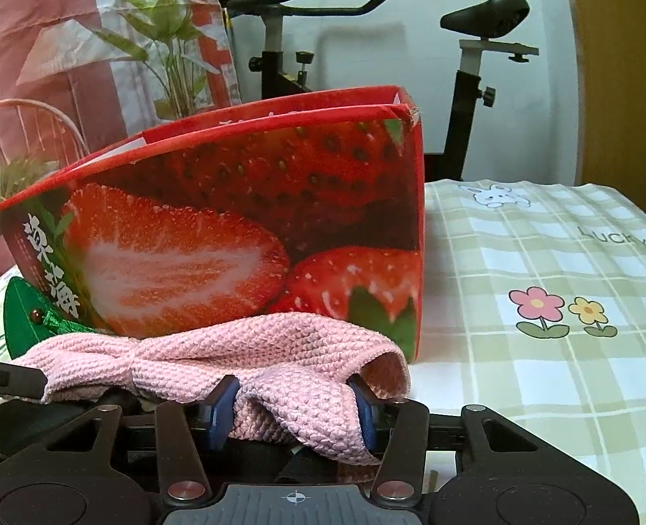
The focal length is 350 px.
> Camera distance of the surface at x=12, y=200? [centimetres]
17.9 cm
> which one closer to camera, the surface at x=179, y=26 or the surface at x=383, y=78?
the surface at x=179, y=26
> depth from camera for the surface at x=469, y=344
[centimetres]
18.6 cm
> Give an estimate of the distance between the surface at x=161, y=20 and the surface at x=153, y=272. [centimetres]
85.2 cm
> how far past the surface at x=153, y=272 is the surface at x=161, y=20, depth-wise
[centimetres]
49.3 cm
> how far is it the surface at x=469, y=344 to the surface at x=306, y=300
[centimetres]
9.7 cm
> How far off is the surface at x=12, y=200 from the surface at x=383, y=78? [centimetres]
119.0 cm
